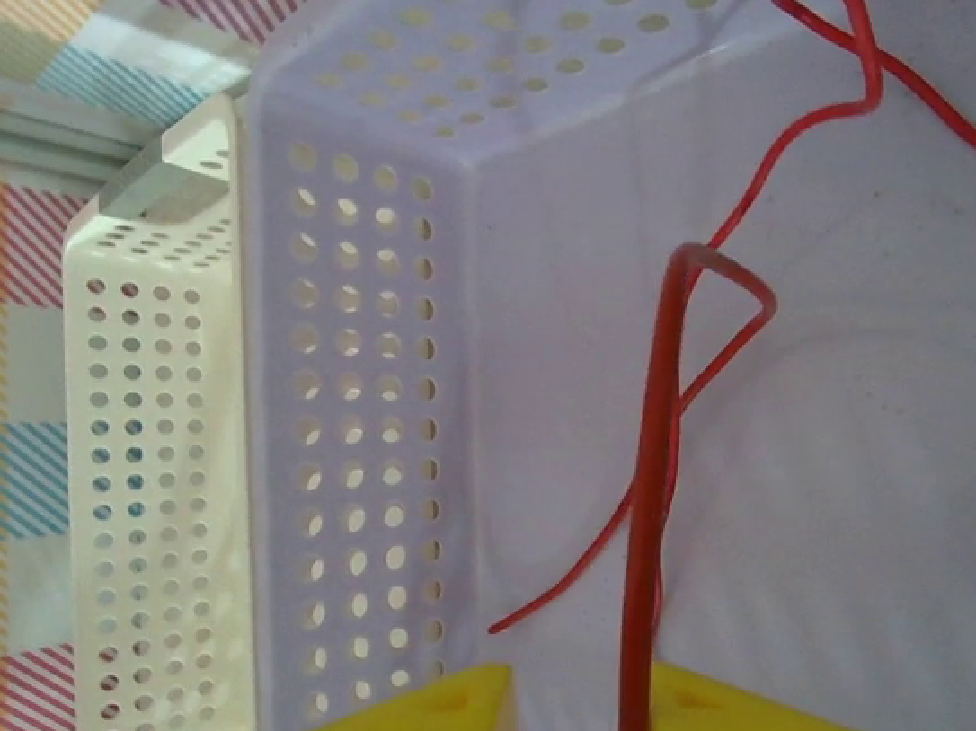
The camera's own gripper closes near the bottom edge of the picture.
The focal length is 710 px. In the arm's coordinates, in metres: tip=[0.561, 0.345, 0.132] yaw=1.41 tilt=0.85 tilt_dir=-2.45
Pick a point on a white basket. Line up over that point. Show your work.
White basket: at (159, 507)
Going straight down, the gripper lands at: (855, 591)
Error right in the picture ~ -0.353 m
Error up in the picture ~ 0.017 m
Picture right, in the arm's axes = (cos(yaw), sin(yaw)) = (cos(1.41), sin(1.41)) = (0.160, 0.987)
Picture up, in the arm's axes = (-sin(yaw), cos(yaw)) = (-0.987, 0.160)
Move = error right * picture right + error up * picture up = -0.353 * (0.160, 0.987) + 0.017 * (-0.987, 0.160) = (-0.073, -0.346) m
New position = tip + move = (0.561, 0.345) + (-0.073, -0.346) = (0.488, -0.001) m
Length of the move = sqrt((-0.073)**2 + (-0.346)**2) = 0.354 m
Lined up before the move (within 0.02 m)? 0.354 >= 0.02, so no
